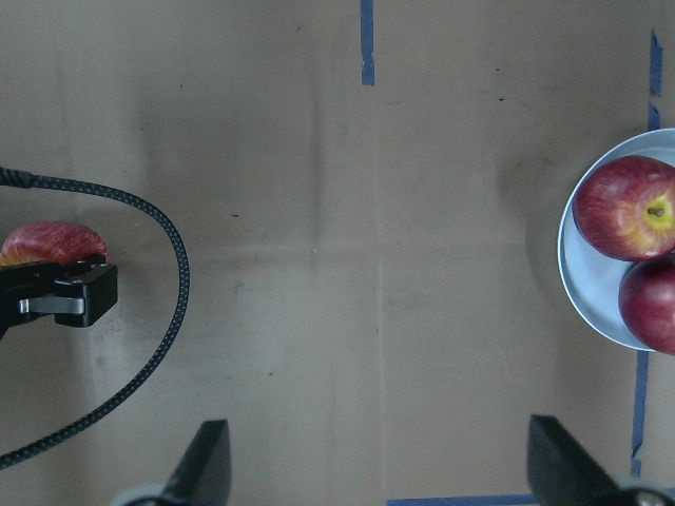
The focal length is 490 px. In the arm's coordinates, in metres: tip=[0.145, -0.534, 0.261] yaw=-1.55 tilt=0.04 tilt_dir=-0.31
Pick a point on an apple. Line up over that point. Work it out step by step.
Apple: pixel (624, 202)
Where the gripper would land: (352, 301)
Offset right in the image ≈ 0.191 m
Offset up in the image ≈ 0.078 m
Image right, in the arm's axes = (cos(yaw), sin(yaw)) = (cos(-1.55), sin(-1.55)) = (0.021, -1.000)
Image up, in the arm's axes = (-sin(yaw), cos(yaw)) = (1.000, 0.021)
Move = offset right × image right + offset up × image up = 0.191 × (0.021, -1.000) + 0.078 × (1.000, 0.021) = (0.082, -0.189) m
New position = tip + move = (0.145, -0.534) + (0.082, -0.189) = (0.227, -0.723) m
Length of the move = √(0.082² + (-0.189)²) = 0.206 m
Lined up already (within 0.02 m)? 0.206 ≥ 0.02, so no
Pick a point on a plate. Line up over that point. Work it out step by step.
Plate: pixel (592, 274)
Where the gripper would land: (352, 301)
Offset right in the image ≈ 0.203 m
Offset up in the image ≈ 0.020 m
Image right, in the arm's axes = (cos(yaw), sin(yaw)) = (cos(-1.55), sin(-1.55)) = (0.021, -1.000)
Image up, in the arm's axes = (-sin(yaw), cos(yaw)) = (1.000, 0.021)
Move = offset right × image right + offset up × image up = 0.203 × (0.021, -1.000) + 0.020 × (1.000, 0.021) = (0.024, -0.203) m
New position = tip + move = (0.145, -0.534) + (0.024, -0.203) = (0.169, -0.737) m
Length of the move = √(0.024² + (-0.203)²) = 0.204 m
Lined up already (within 0.02 m)? 0.204 ≥ 0.02, so no
